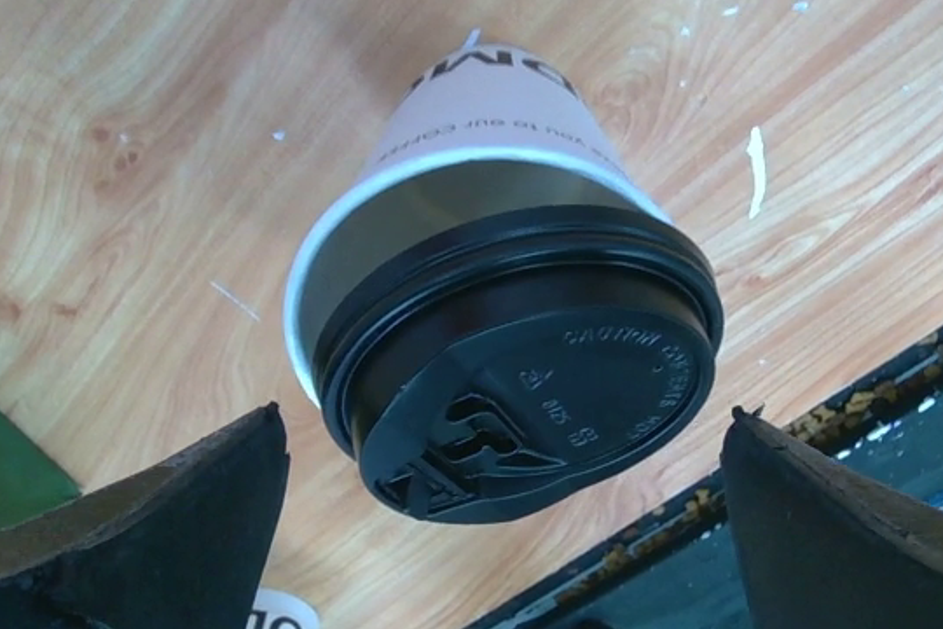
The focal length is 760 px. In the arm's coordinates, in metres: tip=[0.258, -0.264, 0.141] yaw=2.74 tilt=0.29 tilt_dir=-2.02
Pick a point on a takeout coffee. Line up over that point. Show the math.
Takeout coffee: at (512, 343)
Going straight down, the gripper lands at: (504, 417)
Gap right in the image ≈ 0.001 m
Gap up in the image ≈ 0.021 m
Image right, in the arm's axes = (cos(yaw), sin(yaw)) = (cos(2.74), sin(2.74)) = (-0.920, 0.391)
Image up, in the arm's axes = (-sin(yaw), cos(yaw)) = (-0.391, -0.920)
Move = gap right · image right + gap up · image up = 0.001 · (-0.920, 0.391) + 0.021 · (-0.391, -0.920) = (-0.009, -0.019) m
Target = tip + move = (0.258, -0.264) + (-0.009, -0.019) = (0.249, -0.283) m
Length of the move = √((-0.009)² + (-0.019)²) = 0.021 m
Lined up before moving (within 0.02 m)? 0.021 ≥ 0.02, so no
